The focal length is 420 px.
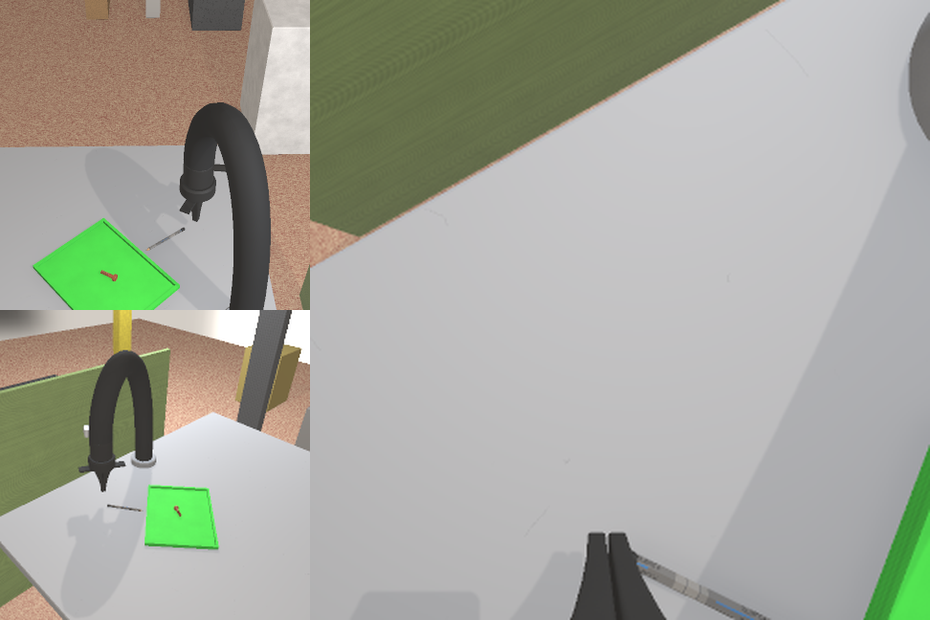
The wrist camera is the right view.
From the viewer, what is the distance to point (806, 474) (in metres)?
0.194

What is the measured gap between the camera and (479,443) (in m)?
0.177

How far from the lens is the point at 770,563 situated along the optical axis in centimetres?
19.2

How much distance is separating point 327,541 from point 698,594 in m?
0.164

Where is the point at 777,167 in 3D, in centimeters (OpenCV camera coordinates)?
(6.6, -6.1, 19.3)

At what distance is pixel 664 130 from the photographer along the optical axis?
0.187 metres

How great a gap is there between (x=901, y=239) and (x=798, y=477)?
0.113 m

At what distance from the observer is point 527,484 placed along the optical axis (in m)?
0.180

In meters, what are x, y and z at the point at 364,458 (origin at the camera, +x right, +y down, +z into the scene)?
(-0.113, 0.065, 0.172)

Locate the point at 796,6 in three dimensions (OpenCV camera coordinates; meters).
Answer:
(0.073, -0.128, 0.193)

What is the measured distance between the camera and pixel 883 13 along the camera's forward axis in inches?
7.78

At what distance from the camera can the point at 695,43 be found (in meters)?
0.931

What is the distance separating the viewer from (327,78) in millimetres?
454

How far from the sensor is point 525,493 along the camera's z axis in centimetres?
18.0
